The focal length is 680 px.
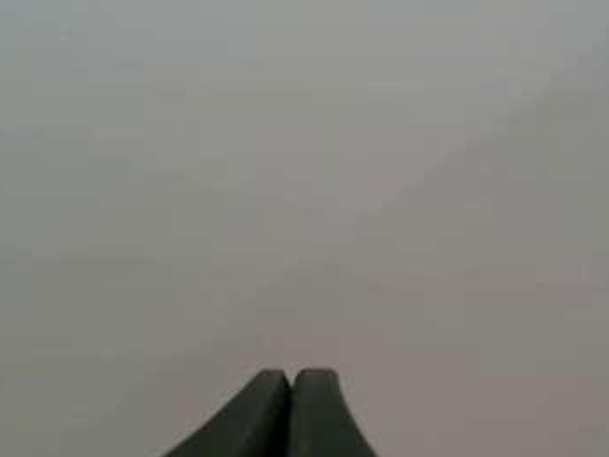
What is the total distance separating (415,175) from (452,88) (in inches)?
2.03

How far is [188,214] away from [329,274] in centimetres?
8.6

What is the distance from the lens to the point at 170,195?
380 mm

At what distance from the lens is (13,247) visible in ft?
1.287

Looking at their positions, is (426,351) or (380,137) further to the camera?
(426,351)

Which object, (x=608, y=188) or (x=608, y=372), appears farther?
(x=608, y=372)

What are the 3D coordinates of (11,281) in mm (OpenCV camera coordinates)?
(-164, 29, 398)

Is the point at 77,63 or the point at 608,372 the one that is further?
the point at 608,372

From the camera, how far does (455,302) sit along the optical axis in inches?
15.51

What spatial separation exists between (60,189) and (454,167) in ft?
0.705

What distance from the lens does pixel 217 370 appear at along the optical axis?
1.353 feet

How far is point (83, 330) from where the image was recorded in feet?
1.333

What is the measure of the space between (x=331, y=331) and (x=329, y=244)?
5.5cm

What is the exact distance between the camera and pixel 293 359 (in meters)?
0.409

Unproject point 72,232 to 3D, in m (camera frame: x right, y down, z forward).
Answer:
(-0.127, 0.002, 0.388)

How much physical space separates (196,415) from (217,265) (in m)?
0.100

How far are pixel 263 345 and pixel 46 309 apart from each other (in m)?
0.125

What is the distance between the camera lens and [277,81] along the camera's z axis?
359 millimetres

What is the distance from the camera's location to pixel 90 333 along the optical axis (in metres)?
0.407

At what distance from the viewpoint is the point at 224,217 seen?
1.255ft

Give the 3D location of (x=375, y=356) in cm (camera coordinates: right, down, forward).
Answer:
(4.3, 7.7, 40.6)
